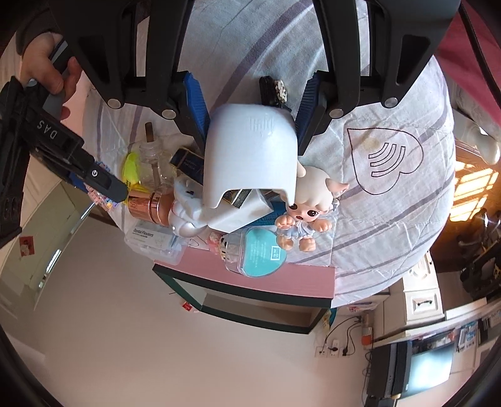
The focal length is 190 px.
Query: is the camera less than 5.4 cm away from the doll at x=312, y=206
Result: no
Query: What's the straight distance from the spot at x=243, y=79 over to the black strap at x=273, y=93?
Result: 2.4 cm
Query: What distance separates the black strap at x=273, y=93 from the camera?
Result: 10.6 cm
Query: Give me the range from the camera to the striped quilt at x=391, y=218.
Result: 15.5 cm
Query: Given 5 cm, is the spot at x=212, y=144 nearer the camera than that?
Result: no
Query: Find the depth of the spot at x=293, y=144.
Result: 9.4 cm
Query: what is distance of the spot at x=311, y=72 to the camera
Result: 9.6 cm
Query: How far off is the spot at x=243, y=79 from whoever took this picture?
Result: 11.0 cm
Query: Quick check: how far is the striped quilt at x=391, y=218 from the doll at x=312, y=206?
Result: 9.6 cm
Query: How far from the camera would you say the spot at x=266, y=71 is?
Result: 10.3 cm
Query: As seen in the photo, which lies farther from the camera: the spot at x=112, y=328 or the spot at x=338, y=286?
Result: the spot at x=112, y=328
